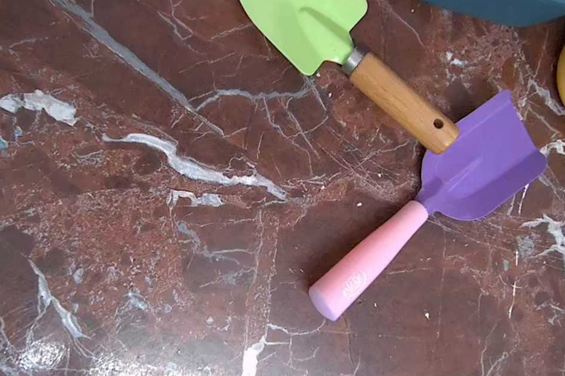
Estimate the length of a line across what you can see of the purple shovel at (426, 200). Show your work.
True size ≈ 18.5 cm
Endpoints: (325, 273), (525, 130)
Size in the image = sqrt((525 - 325)^2 + (273 - 130)^2) = 246 px
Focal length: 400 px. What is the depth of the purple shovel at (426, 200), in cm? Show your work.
Depth = focal length * true size / size in the image = 400 * 18.5 / 246 = 30.1 cm
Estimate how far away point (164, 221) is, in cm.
26.4
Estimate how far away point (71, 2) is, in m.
0.249
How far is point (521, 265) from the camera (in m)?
0.323
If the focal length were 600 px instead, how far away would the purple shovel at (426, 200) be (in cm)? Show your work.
Depth = focal length * true size / size in the image = 600 * 18.5 / 246 = 45.1 cm
